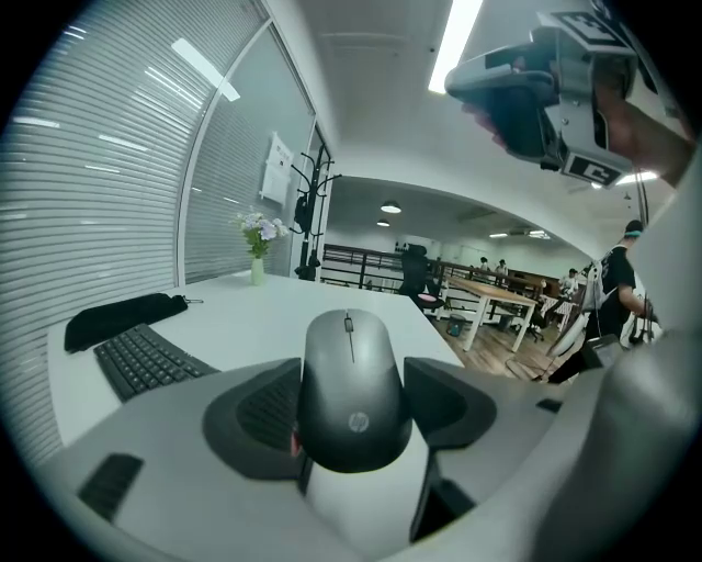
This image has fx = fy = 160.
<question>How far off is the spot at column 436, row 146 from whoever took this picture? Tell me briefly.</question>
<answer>I'd say 206 centimetres.</answer>
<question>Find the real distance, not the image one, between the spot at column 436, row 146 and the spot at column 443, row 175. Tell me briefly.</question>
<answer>They're about 50 centimetres apart.</answer>
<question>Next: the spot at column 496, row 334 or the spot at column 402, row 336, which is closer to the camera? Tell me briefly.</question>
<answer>the spot at column 402, row 336</answer>
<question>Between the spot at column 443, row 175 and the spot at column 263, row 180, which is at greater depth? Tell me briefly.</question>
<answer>I'd go with the spot at column 443, row 175.</answer>
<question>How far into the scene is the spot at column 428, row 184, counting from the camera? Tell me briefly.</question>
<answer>It's roughly 227 centimetres from the lens.</answer>
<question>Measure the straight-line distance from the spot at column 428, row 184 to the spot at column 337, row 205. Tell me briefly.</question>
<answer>My estimate is 272 centimetres.</answer>
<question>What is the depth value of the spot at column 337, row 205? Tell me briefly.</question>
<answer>Roughly 439 centimetres.</answer>
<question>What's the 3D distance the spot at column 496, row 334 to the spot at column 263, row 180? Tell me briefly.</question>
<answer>359 centimetres</answer>
